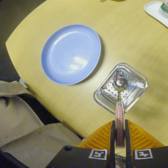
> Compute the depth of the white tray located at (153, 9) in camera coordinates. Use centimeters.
22.1
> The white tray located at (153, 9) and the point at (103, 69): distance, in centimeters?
32.9
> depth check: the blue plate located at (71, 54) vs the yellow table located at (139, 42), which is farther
blue plate
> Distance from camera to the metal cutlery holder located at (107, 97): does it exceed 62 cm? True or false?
false
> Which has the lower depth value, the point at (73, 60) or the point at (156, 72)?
point at (156, 72)
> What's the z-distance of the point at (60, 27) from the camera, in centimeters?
34.6
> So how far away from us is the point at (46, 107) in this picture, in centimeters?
38.6
